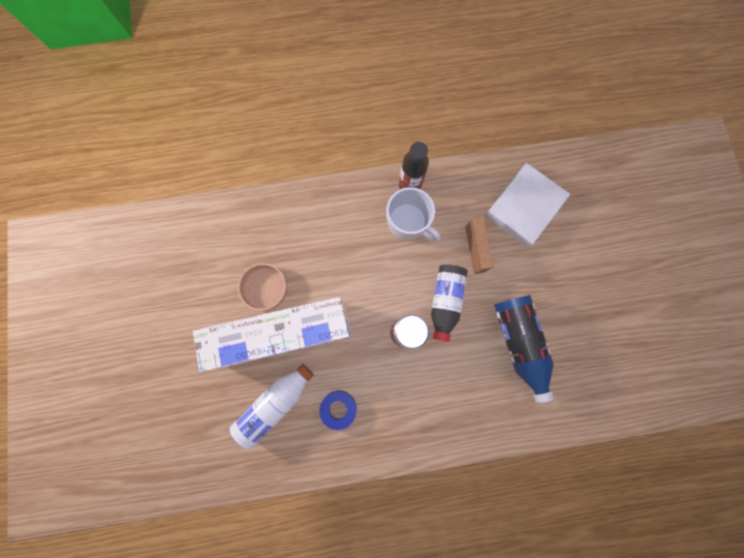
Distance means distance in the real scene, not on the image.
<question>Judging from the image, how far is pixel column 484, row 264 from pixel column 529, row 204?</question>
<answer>16.0 centimetres</answer>
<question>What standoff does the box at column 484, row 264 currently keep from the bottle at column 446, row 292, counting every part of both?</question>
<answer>1.8 centimetres</answer>
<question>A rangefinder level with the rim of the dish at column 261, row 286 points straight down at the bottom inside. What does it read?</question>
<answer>2.3 centimetres</answer>
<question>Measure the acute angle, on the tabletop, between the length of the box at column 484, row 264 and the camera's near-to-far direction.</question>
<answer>9 degrees</answer>
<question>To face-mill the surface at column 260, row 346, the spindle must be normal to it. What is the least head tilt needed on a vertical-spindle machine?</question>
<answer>0 degrees</answer>
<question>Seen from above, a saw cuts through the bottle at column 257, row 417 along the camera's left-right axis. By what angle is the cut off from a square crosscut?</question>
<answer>43 degrees</answer>
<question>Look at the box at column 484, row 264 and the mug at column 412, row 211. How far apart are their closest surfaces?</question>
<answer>6.1 centimetres</answer>
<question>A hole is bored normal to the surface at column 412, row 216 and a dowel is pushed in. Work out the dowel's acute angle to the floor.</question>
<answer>90 degrees</answer>
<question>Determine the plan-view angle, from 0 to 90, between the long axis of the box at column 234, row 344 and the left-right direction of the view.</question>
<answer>13 degrees</answer>
